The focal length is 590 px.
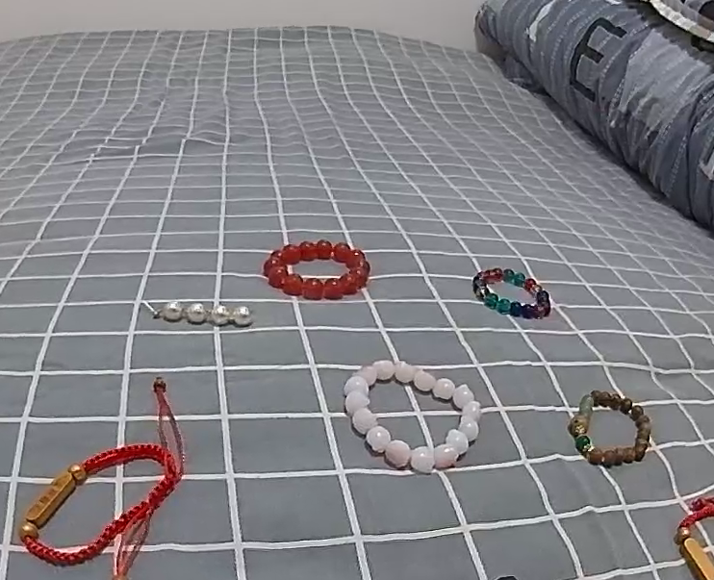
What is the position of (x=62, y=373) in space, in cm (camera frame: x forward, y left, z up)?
(28.4, 15.6, -4.0)

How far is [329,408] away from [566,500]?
12.9 cm

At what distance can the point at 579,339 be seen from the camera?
399mm

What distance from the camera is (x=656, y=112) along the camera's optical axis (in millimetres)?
777

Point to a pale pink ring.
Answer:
(412, 415)

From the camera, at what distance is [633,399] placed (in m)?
0.352

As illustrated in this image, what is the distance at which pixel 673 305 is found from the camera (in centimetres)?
47.9

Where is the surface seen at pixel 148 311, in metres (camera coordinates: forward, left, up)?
(0.348, 0.127, -0.011)

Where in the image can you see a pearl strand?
(205,315)

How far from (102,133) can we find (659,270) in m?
0.662

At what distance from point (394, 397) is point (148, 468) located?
0.436ft

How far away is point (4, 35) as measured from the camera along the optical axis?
102.2 centimetres

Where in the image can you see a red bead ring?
(316,270)

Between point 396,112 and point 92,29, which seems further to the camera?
point 92,29

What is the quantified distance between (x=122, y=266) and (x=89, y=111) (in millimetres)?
512

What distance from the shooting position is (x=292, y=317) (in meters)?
0.361

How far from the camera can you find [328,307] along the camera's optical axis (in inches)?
14.86

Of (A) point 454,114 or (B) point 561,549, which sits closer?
(B) point 561,549

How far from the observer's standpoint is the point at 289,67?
1005 mm

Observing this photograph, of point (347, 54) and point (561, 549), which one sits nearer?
point (561, 549)
